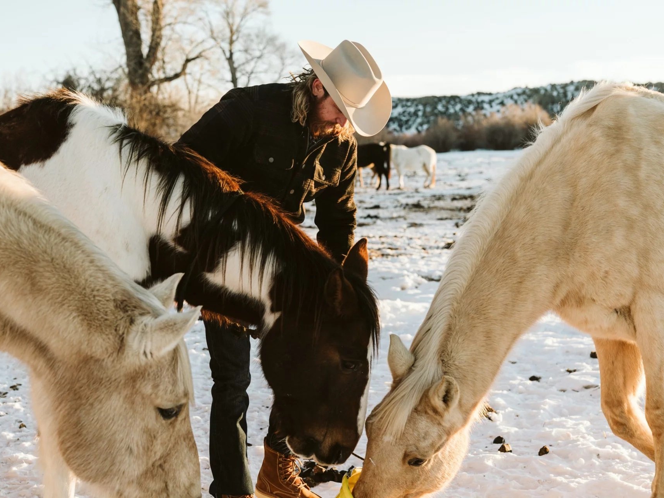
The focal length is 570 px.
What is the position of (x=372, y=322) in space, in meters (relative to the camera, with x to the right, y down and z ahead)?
(0.17, 0.31, 2.43)

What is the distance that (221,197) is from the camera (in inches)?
98.3

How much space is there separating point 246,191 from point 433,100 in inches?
1784

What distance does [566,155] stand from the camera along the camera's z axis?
2.85 meters

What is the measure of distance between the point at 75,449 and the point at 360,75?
2.12 m

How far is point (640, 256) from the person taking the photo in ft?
8.68

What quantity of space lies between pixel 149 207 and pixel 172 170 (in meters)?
0.19

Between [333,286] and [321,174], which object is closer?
[333,286]

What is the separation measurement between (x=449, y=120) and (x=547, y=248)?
3117 cm

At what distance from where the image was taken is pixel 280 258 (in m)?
2.45

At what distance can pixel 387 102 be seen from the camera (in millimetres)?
3184

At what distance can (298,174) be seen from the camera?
3.00 metres

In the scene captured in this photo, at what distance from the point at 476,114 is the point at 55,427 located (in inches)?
1229

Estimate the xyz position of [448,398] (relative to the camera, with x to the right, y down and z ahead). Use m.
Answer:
(0.48, 0.62, 2.35)

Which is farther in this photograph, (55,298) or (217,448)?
(217,448)

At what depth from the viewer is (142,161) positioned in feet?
8.20

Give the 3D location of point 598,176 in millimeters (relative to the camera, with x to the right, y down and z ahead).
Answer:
(1281, -351, 2751)

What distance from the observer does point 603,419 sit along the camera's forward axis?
360 centimetres

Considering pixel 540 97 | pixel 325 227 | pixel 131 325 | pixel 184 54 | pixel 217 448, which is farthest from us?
pixel 540 97

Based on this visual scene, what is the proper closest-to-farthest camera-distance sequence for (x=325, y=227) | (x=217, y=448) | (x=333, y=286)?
(x=333, y=286), (x=217, y=448), (x=325, y=227)

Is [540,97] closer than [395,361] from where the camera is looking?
No

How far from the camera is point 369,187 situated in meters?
20.0

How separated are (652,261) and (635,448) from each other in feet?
3.81
